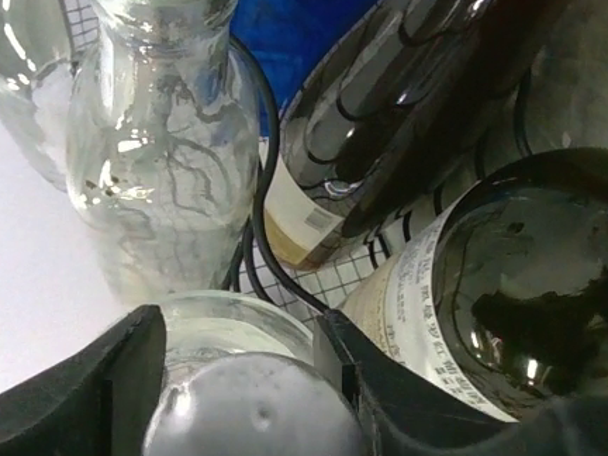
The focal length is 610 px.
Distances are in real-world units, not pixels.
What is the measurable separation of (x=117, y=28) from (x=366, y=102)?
11.0 centimetres

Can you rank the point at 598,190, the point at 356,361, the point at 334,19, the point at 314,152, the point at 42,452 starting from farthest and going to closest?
the point at 334,19
the point at 314,152
the point at 598,190
the point at 356,361
the point at 42,452

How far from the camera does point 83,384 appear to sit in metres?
0.091

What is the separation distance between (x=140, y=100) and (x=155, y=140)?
0.041 feet

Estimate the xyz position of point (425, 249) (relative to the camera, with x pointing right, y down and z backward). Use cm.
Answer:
(3.4, 0.6, -17.5)

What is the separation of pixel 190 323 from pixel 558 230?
0.318ft

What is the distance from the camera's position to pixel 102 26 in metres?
0.123

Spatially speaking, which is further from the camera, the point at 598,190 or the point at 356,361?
the point at 598,190

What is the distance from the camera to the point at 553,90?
223 mm

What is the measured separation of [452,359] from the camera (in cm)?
15.9

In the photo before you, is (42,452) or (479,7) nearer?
(42,452)

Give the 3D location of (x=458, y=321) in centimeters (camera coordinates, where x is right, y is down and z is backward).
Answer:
(3.9, 2.4, -15.8)

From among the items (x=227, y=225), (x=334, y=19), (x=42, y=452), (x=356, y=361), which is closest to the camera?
(x=42, y=452)

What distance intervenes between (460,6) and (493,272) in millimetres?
75

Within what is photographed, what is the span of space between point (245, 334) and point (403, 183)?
10.1 centimetres

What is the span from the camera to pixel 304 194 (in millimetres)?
265

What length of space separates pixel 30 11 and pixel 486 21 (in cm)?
19.0

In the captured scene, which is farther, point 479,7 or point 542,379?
point 479,7

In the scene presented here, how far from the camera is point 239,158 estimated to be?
16.4 centimetres

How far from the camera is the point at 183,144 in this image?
153 millimetres

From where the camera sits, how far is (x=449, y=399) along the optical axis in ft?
0.292

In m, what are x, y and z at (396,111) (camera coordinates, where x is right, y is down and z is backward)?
(0.031, -0.039, -0.209)

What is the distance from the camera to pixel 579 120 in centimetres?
21.6
